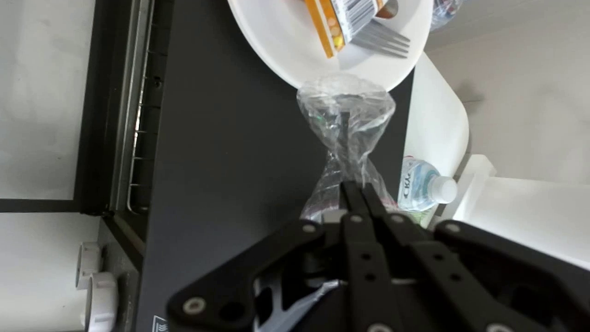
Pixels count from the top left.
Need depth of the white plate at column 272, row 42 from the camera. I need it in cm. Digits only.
23.0
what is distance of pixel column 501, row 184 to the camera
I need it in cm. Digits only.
61.3
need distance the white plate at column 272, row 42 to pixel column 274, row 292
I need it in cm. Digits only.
17.7
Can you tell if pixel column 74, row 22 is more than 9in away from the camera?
Yes
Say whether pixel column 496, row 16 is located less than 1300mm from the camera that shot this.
Yes
